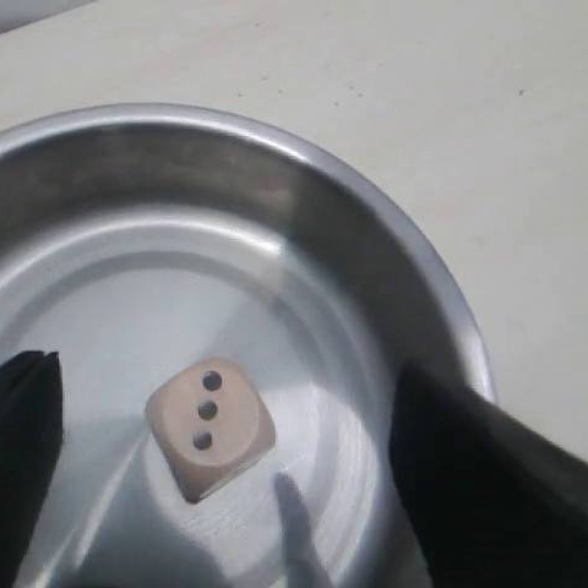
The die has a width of 3 cm.
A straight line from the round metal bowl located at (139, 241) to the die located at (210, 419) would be 8 cm long.
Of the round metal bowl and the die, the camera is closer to the die.
